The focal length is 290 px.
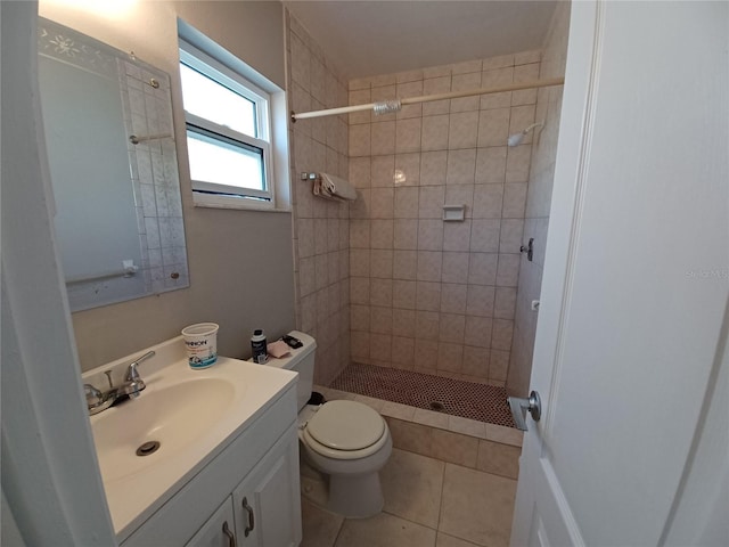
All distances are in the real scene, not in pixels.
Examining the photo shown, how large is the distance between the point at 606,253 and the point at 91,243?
3.86 ft

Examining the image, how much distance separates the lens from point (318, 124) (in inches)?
71.5

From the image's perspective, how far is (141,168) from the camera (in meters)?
0.90

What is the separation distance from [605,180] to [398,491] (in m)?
1.62

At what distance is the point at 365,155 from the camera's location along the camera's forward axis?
7.39 ft

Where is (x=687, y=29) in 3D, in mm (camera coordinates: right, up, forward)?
(314, 237, 277)

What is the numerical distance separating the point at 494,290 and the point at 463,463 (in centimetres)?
115

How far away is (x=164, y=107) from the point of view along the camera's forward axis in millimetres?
953

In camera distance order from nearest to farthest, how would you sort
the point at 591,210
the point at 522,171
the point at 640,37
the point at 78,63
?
the point at 640,37
the point at 591,210
the point at 78,63
the point at 522,171

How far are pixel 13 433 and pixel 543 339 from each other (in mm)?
791

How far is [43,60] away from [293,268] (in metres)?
1.12

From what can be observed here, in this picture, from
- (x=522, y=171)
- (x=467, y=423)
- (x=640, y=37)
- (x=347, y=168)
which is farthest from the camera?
(x=347, y=168)

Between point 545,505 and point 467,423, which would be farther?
point 467,423

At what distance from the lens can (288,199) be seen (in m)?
1.56

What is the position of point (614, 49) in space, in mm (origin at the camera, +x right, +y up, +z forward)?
(365, 327, 417)

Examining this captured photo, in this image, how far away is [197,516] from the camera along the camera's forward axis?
63 centimetres

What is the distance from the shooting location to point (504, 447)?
150cm

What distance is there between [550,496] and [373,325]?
1953 millimetres

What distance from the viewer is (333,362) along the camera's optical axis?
2.21 meters

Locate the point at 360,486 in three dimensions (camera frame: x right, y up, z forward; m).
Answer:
(-0.02, -0.98, 1.31)

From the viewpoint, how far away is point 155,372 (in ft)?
3.12

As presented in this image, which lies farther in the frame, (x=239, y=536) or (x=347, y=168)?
(x=347, y=168)

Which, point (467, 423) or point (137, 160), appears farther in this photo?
point (467, 423)
